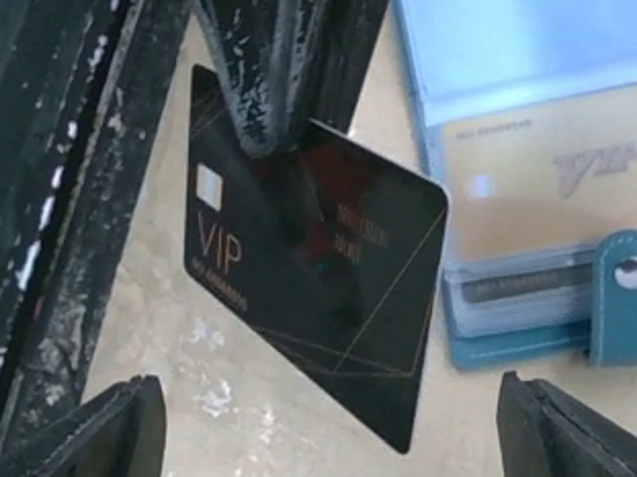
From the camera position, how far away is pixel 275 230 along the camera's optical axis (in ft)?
0.610

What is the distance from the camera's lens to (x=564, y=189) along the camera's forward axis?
28.1 centimetres

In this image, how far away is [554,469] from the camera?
4.31 inches

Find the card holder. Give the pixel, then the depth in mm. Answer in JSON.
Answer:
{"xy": [586, 125], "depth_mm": 288}

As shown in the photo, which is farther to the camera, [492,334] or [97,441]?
[492,334]

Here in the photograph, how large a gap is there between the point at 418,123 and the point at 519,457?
0.200 metres

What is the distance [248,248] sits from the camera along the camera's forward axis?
0.197 metres

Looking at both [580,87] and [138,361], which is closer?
[580,87]

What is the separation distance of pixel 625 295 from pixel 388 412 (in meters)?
0.116

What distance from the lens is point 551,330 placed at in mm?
282

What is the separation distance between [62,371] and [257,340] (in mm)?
78

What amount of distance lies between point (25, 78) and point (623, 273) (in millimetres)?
256

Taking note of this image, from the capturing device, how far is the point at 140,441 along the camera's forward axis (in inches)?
5.07

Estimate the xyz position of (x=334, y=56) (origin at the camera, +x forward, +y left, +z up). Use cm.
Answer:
(16.4, -0.3, 3.4)

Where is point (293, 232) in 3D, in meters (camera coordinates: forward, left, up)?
(0.180, 0.005, 0.001)

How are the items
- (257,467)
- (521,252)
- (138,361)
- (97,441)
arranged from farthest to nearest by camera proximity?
(138,361), (257,467), (521,252), (97,441)

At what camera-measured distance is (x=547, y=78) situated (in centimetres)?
29.8

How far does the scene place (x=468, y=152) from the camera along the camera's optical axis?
11.68 inches
